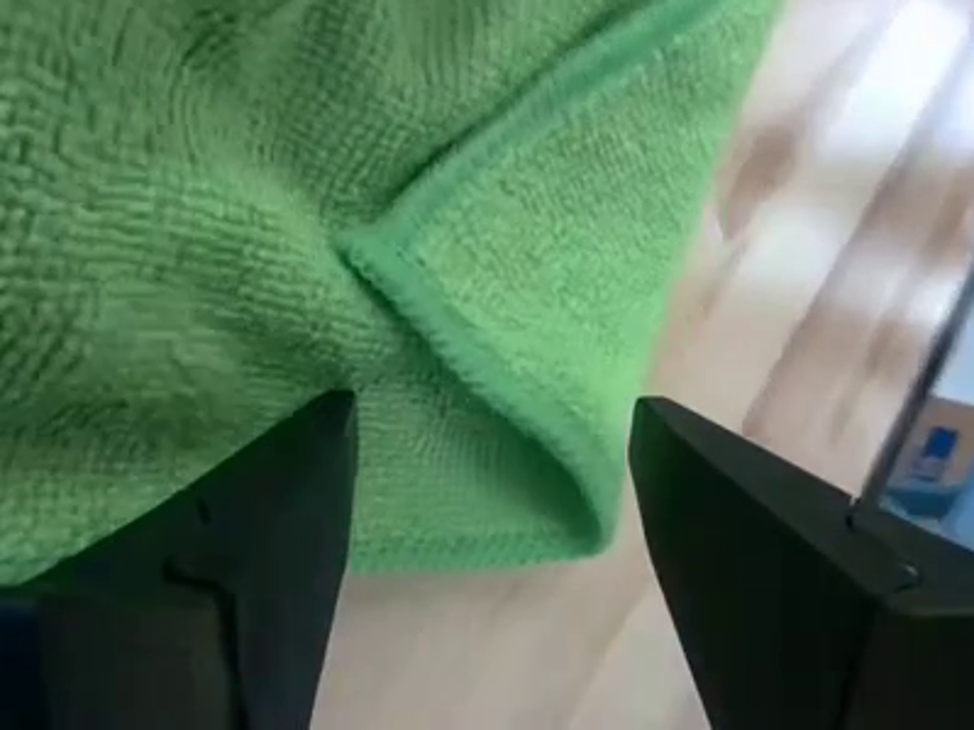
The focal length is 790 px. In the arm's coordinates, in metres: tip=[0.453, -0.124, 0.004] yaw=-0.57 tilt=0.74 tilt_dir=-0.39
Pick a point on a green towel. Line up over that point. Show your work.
Green towel: at (162, 140)
Spot straight below the gripper: (437, 407)
Error right in the image ≈ -0.039 m
Error up in the image ≈ 0.041 m
Image right, in the arm's axes = (cos(yaw), sin(yaw)) = (cos(-0.57), sin(-0.57)) = (0.842, -0.540)
Image up, in the arm's axes = (-sin(yaw), cos(yaw)) = (0.540, 0.842)
Move = error right · image right + error up · image up = -0.039 · (0.842, -0.540) + 0.041 · (0.540, 0.842) = (-0.011, 0.056) m
New position = tip + move = (0.453, -0.124) + (-0.011, 0.056) = (0.442, -0.068) m
Length of the move = √((-0.011)² + 0.056²) = 0.057 m
Lined up already (within 0.02 m)? 0.057 ≥ 0.02, so no
